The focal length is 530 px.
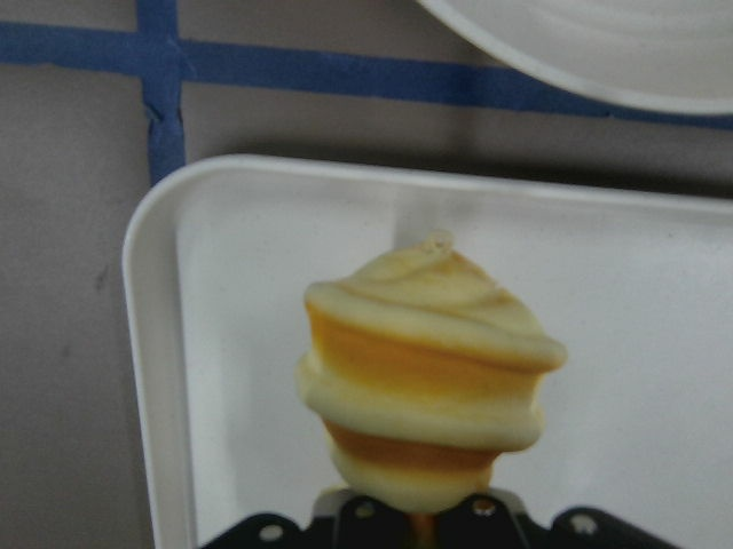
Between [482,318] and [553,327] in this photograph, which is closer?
[482,318]

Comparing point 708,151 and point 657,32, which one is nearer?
point 657,32

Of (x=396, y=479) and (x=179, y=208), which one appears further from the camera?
(x=179, y=208)

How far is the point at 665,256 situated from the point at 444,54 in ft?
0.281

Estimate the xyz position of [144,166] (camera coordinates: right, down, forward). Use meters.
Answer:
(-0.061, -0.030, 0.146)

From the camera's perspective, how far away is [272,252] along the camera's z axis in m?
0.154

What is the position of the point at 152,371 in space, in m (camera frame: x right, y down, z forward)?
(-0.066, 0.030, 0.164)

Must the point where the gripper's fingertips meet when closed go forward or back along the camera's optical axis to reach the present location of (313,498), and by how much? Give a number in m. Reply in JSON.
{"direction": "forward", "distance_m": 0.034}

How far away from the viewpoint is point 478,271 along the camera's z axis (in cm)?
14.1

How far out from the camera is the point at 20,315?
166 millimetres

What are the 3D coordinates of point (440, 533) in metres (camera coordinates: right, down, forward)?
(0.015, 0.053, 0.110)

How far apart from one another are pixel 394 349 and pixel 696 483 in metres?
0.148

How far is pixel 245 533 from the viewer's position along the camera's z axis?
0.105 metres

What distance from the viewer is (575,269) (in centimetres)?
15.5

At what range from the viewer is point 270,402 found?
0.176 meters

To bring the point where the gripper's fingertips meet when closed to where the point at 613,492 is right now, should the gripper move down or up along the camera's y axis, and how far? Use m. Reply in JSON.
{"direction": "down", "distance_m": 0.021}

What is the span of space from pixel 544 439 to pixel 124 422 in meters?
0.144

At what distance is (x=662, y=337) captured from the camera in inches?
6.47

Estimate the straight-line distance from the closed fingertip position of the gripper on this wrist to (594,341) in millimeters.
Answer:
69

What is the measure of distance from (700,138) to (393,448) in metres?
0.113

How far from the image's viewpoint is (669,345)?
166 mm

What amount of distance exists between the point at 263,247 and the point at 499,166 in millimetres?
70

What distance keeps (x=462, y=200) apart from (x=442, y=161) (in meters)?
0.012

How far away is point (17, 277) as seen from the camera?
6.34 inches

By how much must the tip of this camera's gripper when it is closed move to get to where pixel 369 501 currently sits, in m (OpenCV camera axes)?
(-0.012, -0.008, -0.045)

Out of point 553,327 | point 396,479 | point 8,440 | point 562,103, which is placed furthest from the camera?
point 8,440

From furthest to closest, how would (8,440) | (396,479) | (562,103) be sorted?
(8,440) → (562,103) → (396,479)
